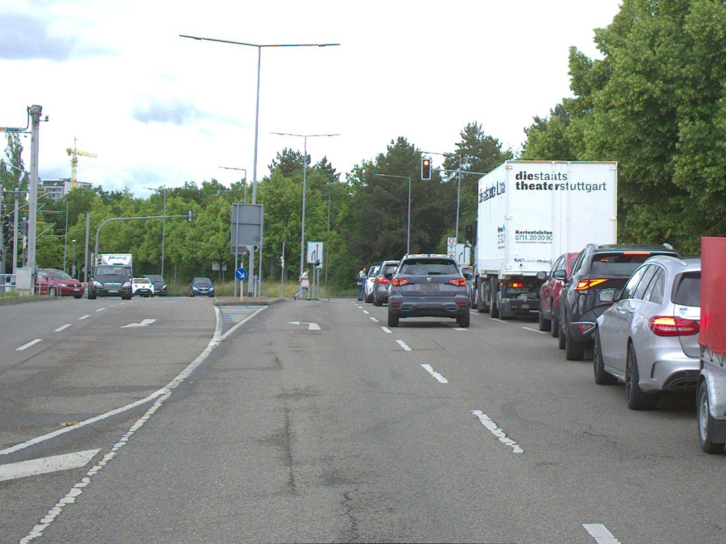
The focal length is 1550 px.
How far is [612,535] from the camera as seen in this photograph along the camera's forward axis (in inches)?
329

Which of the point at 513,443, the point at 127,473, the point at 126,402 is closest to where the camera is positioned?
the point at 127,473

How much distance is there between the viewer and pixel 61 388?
52.8 feet

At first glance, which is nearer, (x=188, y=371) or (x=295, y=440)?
(x=295, y=440)

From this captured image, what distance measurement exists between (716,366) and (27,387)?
738cm

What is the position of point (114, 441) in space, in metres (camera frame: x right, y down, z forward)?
(-1.91, 1.30, 11.99)

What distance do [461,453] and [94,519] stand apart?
366 centimetres

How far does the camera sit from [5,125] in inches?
2577

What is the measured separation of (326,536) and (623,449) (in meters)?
4.16

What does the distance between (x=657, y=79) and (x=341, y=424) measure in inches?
1270

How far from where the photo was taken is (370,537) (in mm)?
8212

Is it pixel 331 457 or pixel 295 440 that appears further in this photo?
pixel 295 440

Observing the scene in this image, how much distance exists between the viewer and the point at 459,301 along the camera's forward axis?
31482mm

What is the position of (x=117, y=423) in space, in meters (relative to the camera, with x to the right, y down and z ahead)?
(-2.09, 1.28, 13.25)

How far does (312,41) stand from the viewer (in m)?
69.0

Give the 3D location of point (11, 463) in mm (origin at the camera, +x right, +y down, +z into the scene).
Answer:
(-2439, 1320, 10815)

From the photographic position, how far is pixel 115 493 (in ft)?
31.3

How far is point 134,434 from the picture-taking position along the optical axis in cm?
1248

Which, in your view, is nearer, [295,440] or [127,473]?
[127,473]

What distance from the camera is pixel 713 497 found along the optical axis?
31.6 feet

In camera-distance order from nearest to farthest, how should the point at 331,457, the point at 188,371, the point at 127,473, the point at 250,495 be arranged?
the point at 250,495, the point at 127,473, the point at 331,457, the point at 188,371

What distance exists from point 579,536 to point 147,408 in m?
6.80

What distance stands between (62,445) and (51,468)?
3.63 ft
